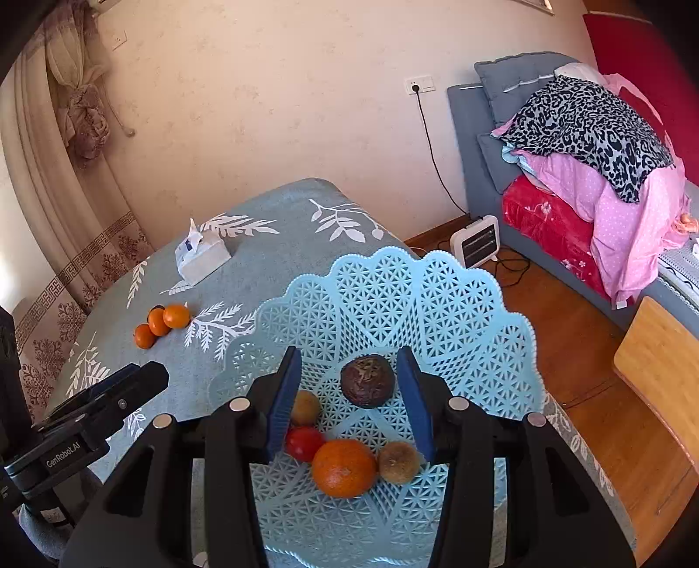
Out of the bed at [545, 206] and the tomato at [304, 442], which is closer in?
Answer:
The tomato sits closer.
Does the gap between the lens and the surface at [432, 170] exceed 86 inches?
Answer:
No
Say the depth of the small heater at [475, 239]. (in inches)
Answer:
That's 47.2 inches.
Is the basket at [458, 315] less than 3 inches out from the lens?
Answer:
No
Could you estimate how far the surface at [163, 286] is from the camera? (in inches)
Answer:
It's about 18.2 inches away.
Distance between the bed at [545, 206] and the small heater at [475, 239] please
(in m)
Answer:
My estimate is 0.401 meters.
